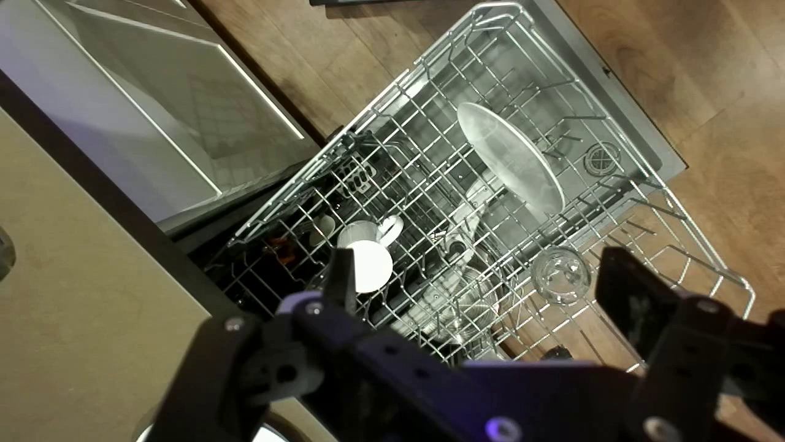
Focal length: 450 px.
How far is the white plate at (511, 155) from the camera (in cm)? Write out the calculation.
Real size ~ 19.2 cm
Edges: (462, 103), (561, 210)
Apparent size = sqrt((561 - 462)**2 + (210 - 103)**2) = 146 px
Depth = focal length * real size / apparent size = 450 * 19.2 / 146 = 59.2 cm
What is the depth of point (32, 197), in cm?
42.4
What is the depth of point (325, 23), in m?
1.248
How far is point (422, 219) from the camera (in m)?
0.760
